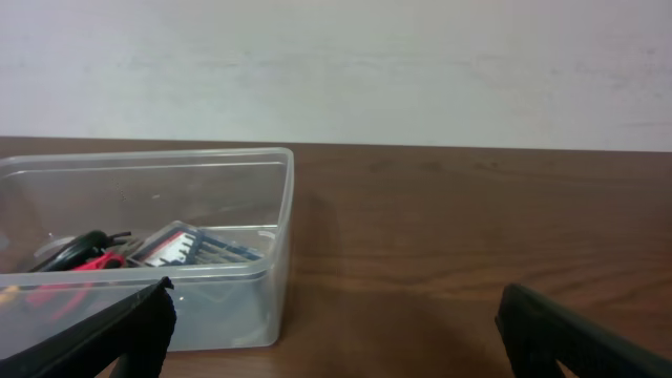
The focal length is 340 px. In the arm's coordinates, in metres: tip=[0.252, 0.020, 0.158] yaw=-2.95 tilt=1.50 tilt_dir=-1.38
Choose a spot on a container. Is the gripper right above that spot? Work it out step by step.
Container: pixel (217, 189)
Spot straight below the gripper: below the image
Offset right in the image ~ -0.137 m
Offset up in the image ~ 0.271 m
Image right, in the arm's axes = (cos(yaw), sin(yaw)) = (cos(-2.95), sin(-2.95)) = (-0.982, -0.190)
Image up, in the arm's axes = (-sin(yaw), cos(yaw)) = (0.190, -0.982)
Move = offset right * image right + offset up * image up = -0.137 * (-0.982, -0.190) + 0.271 * (0.190, -0.982) = (0.186, -0.240) m
Goal = tip + move = (0.252, 0.020) + (0.186, -0.240) = (0.438, -0.220) m
Distance to move = sqrt(0.186**2 + (-0.240)**2) = 0.304 m
Lined up (within 0.02 m)? 0.304 >= 0.02, so no
